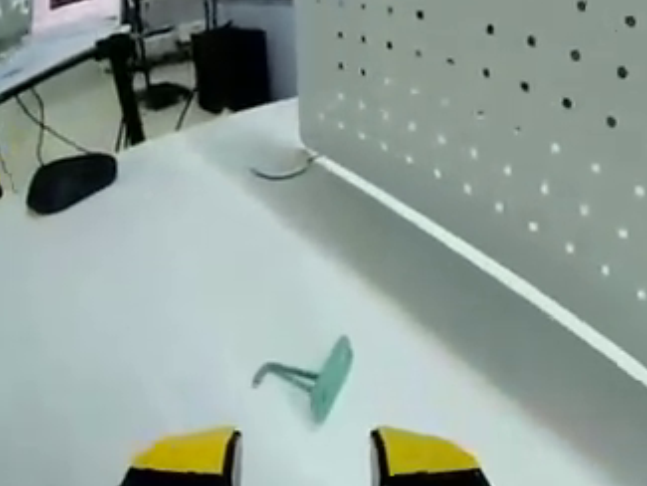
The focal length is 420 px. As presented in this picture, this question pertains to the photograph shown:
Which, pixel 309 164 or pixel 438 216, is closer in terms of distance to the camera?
pixel 438 216

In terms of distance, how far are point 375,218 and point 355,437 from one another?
17.9cm

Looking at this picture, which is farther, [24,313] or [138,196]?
[138,196]

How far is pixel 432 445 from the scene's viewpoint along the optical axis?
0.298 feet

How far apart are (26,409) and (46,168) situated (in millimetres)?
252

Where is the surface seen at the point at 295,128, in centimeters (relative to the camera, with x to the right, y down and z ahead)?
(-3.1, -12.8, 46.0)

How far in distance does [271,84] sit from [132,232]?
7.465 ft

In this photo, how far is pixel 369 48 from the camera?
0.907 feet

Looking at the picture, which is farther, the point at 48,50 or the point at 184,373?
the point at 48,50

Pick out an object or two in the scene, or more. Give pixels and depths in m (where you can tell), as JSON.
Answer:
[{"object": "hook", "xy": [315, 381]}, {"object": "dark mouse", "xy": [70, 182], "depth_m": 0.342}]

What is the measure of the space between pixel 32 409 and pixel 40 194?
22.6 centimetres

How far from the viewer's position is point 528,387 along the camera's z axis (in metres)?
0.198

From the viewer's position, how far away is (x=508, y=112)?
212 mm

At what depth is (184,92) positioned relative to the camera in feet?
9.570

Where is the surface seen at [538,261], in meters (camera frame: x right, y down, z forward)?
(0.132, 0.012, 0.234)

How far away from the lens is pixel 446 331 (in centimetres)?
23.1

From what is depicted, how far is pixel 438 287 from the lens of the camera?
0.850 ft

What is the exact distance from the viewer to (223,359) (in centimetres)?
21.8
